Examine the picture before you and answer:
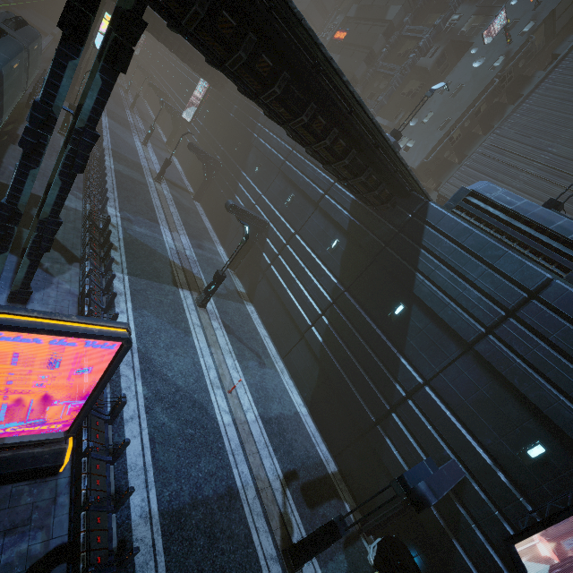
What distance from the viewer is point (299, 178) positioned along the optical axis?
20.6 m

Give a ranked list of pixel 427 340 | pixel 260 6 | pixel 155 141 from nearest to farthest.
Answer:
1. pixel 260 6
2. pixel 427 340
3. pixel 155 141

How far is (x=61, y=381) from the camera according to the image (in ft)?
29.5

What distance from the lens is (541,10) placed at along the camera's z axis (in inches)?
951

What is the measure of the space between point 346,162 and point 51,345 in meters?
12.6

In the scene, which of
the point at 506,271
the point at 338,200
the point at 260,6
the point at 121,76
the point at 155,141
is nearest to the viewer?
the point at 260,6

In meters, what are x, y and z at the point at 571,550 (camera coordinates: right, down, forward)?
(8.53, 7.89, 8.57)

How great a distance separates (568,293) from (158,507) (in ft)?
47.6

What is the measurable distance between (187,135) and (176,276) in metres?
29.4

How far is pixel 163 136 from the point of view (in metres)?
45.0

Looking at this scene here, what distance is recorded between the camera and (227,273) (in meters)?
22.3

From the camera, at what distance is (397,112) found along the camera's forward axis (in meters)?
33.5

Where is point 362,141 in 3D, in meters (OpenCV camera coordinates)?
(2.92, -5.61, 11.05)

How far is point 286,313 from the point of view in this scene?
18.6 meters

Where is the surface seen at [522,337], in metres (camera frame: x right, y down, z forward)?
(8.38, 1.80, 10.18)

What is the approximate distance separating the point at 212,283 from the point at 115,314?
623 cm

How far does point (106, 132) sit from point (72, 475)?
1305 inches

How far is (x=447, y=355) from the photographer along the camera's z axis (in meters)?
11.8

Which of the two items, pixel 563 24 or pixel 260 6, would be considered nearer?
pixel 260 6

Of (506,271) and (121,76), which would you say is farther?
(121,76)

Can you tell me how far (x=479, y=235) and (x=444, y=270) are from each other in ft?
6.33

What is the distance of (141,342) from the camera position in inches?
476

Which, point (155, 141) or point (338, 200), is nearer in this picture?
point (338, 200)
